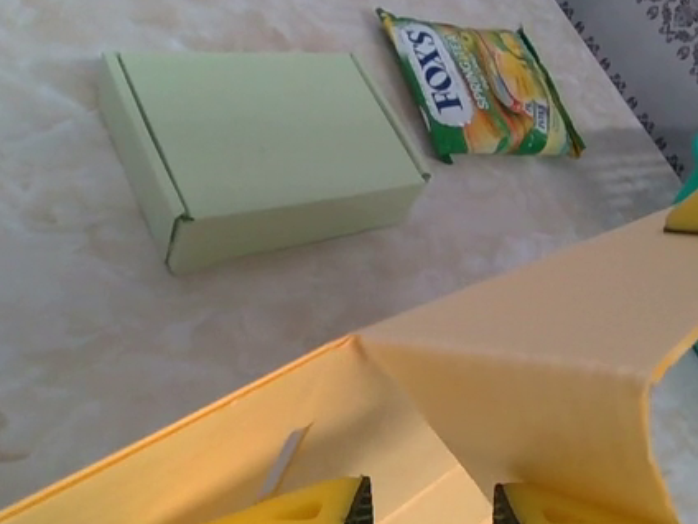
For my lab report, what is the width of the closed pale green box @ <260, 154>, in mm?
approx. 111 millimeters

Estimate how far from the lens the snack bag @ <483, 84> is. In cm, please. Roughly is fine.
approx. 49 centimeters

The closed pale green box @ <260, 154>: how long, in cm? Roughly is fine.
approx. 16 centimeters

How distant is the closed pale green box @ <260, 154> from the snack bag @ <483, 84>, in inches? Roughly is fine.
approx. 9 inches

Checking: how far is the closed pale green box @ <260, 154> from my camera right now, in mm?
approx. 328 millimeters

